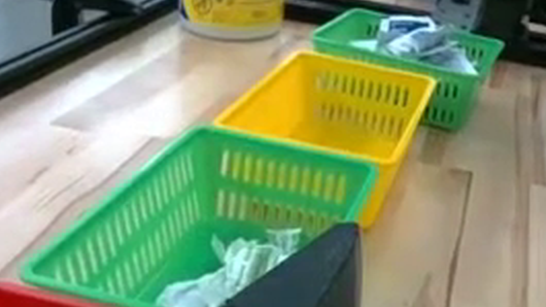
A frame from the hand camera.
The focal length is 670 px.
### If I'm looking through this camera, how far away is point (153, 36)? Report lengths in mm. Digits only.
737

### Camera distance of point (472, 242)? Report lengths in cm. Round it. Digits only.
43

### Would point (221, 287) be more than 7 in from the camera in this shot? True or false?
True

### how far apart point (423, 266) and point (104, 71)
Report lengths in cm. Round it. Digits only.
37

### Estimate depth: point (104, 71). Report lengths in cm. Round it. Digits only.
65

